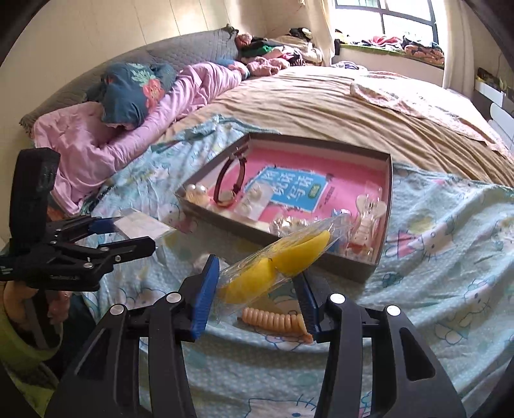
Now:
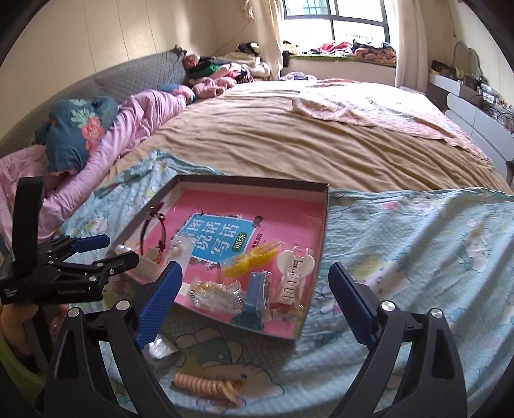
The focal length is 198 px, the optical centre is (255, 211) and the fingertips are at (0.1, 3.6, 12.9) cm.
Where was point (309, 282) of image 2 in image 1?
[380, 225]
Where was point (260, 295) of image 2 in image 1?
[342, 228]
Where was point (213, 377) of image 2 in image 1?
[285, 312]
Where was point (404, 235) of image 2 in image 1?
[450, 207]
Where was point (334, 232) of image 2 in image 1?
[394, 195]
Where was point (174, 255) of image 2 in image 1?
[252, 197]
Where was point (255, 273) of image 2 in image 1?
[336, 211]
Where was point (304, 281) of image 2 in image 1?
[378, 221]
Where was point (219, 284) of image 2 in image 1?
[301, 220]
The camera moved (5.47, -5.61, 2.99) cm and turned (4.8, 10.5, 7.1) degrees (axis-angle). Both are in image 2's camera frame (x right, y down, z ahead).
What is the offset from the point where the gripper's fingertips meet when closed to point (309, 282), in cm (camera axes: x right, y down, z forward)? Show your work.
Same point in image 1: (380, 225)
Lens distortion: too large to triangulate
Depth by eye ≈ 18.4 cm
Right of the camera ≈ 5.4 cm
Down from the camera ≈ 7.1 cm
From the fingertips = (right, down, depth) - fingertips = (5.4, 7.1, 18.4) - (0.1, 3.6, 12.9) = (5.3, 3.5, 5.5) cm
Between the fingers? no
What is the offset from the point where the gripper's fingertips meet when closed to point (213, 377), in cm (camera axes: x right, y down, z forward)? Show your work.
Same point in image 1: (285, 312)
Lens distortion: too large to triangulate
Depth by eye ≈ 14.7 cm
Right of the camera ≈ -4.3 cm
Down from the camera ≈ 17.2 cm
From the fingertips = (right, down, depth) - fingertips = (-4.3, 17.2, 14.7) - (0.1, 3.6, 12.9) = (-4.4, 13.6, 1.8) cm
Between the fingers? no
